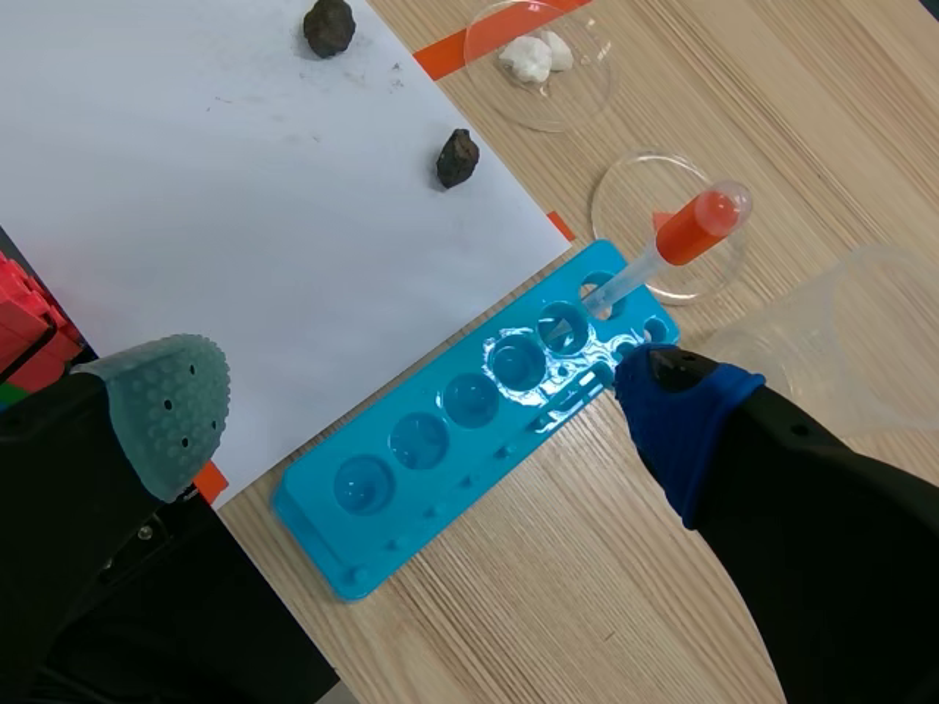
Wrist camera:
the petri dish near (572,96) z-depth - 33.5 cm
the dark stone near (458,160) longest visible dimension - 2.7 cm
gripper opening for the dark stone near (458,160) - 1.8 cm
